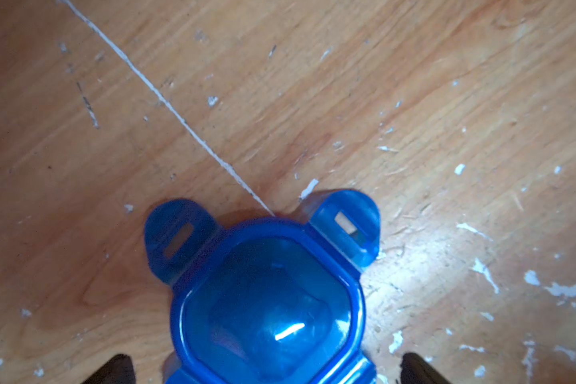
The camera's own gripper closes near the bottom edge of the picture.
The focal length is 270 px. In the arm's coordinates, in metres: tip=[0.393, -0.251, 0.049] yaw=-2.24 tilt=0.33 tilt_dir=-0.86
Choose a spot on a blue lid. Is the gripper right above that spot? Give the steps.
Blue lid: at (268, 305)
Where the gripper would land: (263, 331)
Offset right in the picture ≈ 0.003 m
Offset up in the picture ≈ 0.011 m
Picture right, in the arm's axes = (cos(yaw), sin(yaw)) = (cos(-2.24), sin(-2.24)) = (-0.620, -0.784)
Picture up, in the arm's axes = (-sin(yaw), cos(yaw)) = (0.784, -0.620)
Move = offset right × picture right + offset up × picture up = 0.003 × (-0.620, -0.784) + 0.011 × (0.784, -0.620) = (0.007, -0.009) m
Target = tip + move = (0.393, -0.251) + (0.007, -0.009) = (0.400, -0.260) m
Length of the move = √(0.007² + (-0.009)²) = 0.011 m
Lined up (within 0.02 m)? 0.011 < 0.02, so yes
